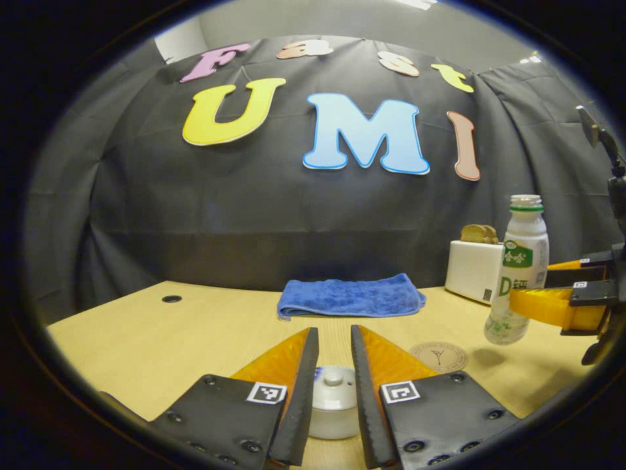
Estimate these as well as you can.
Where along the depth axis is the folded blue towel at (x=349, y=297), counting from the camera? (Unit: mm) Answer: ~460 mm.
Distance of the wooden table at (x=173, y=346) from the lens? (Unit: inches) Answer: ~9.3 in.
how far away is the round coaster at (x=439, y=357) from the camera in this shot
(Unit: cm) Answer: ~20.4 cm.
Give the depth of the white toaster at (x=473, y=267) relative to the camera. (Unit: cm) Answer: ~38.6 cm.
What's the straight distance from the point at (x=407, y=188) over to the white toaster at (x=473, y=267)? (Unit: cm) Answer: ~31.1 cm.
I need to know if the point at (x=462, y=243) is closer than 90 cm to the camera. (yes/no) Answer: Yes.
